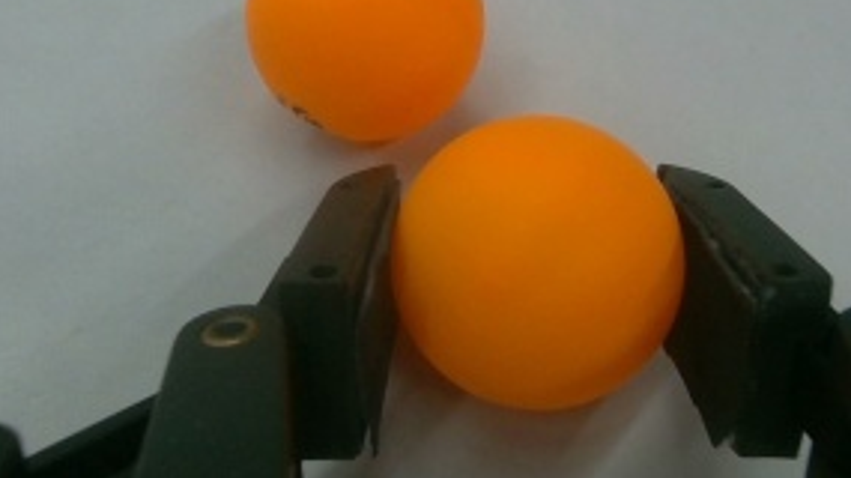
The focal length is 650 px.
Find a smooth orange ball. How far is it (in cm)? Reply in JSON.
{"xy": [538, 237], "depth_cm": 7.4}
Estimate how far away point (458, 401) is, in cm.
10.2
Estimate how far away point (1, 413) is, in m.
0.096
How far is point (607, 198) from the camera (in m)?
0.077
